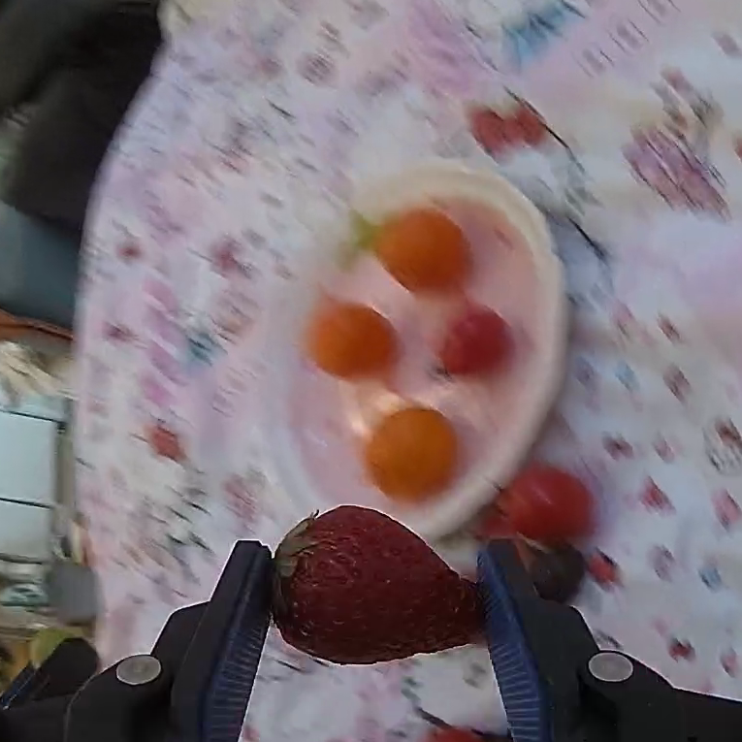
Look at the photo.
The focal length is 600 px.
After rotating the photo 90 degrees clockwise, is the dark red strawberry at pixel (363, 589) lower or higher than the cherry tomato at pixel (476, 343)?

higher

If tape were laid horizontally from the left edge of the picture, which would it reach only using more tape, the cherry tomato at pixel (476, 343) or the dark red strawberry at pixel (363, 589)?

the cherry tomato

